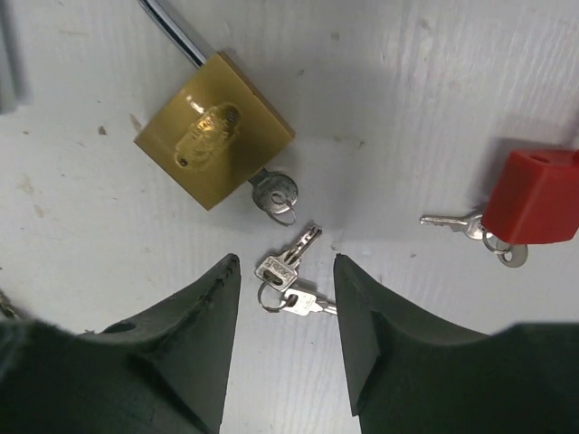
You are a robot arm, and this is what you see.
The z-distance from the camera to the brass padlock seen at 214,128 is 4.9 inches.
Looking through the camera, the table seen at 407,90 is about 5.0 inches away.
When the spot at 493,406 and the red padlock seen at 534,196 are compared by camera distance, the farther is the red padlock seen at 534,196.
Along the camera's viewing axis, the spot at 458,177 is 5.6 inches out.
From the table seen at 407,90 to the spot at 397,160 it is 1.1 inches.
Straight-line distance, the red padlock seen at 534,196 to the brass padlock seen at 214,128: 4.5 inches.
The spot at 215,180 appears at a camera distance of 5.3 inches.
